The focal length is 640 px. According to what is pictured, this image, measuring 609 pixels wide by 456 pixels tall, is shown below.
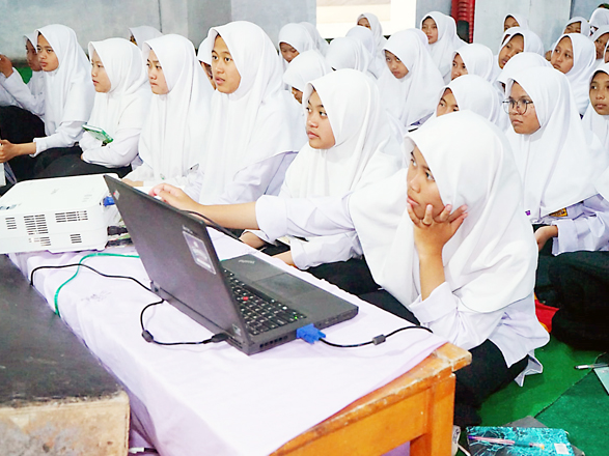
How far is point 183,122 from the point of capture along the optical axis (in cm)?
331

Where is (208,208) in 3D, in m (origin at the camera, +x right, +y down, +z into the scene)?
(-0.29, -0.06, 1.90)

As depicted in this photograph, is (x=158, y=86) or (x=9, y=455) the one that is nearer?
(x=9, y=455)

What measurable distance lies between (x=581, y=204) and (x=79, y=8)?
19.0 feet

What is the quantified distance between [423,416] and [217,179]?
2054 millimetres

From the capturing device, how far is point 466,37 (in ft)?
30.2

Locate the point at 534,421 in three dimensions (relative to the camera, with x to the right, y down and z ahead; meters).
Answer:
(0.65, 0.55, 1.79)

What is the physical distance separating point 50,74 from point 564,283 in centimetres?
363

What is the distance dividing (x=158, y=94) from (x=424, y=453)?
269 centimetres

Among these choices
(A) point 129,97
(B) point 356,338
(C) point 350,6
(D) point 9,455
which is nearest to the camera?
(D) point 9,455

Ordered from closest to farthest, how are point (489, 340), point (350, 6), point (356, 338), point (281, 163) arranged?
point (356, 338) < point (489, 340) < point (281, 163) < point (350, 6)

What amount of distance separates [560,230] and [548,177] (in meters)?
0.31

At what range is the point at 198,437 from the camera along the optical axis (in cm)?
96

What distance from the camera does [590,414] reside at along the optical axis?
1.88 metres

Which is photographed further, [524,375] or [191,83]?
[191,83]

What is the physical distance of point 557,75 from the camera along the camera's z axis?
2889mm

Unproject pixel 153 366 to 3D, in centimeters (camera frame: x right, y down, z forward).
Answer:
(-25, 23, 107)

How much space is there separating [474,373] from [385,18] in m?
9.20

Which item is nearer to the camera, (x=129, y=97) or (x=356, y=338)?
(x=356, y=338)

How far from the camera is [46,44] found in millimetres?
4311

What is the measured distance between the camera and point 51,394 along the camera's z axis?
3.26ft

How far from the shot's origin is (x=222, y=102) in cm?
305

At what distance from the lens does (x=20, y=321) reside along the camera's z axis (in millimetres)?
1272
